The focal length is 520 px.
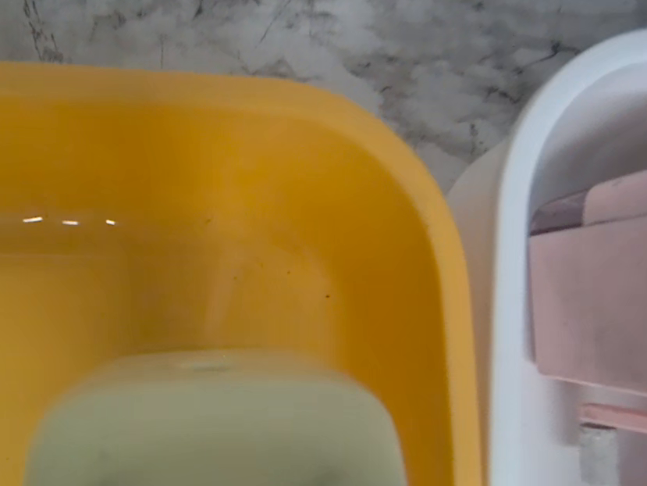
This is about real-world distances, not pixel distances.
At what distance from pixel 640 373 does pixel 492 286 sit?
0.062 m

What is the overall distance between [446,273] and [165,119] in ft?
0.258

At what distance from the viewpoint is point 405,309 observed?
15.3 cm

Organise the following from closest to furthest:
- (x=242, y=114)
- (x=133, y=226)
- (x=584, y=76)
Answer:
(x=242, y=114), (x=584, y=76), (x=133, y=226)

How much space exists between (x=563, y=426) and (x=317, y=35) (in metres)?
0.168

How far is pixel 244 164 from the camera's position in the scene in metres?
0.155

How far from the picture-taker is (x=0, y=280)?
162 millimetres

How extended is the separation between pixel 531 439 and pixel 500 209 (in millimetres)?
109

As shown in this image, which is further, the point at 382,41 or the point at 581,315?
the point at 382,41

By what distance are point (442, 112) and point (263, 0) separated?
8.1 centimetres

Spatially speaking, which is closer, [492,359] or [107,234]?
[492,359]

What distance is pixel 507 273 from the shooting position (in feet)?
0.471

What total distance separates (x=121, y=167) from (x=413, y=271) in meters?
0.088

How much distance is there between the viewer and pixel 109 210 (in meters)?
0.173

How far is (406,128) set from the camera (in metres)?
0.219

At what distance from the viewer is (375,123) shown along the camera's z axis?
0.136m

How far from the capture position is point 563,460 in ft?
0.718

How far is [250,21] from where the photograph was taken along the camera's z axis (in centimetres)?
20.5

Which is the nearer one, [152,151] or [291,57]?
[152,151]

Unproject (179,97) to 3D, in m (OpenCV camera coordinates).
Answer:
(-0.035, -0.033, 0.124)

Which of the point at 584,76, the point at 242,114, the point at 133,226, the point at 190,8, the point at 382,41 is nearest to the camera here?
the point at 242,114

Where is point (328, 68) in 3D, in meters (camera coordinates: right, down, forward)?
(0.000, -0.063, 0.213)

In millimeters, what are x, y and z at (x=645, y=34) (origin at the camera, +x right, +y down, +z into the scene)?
(81, -50, 162)
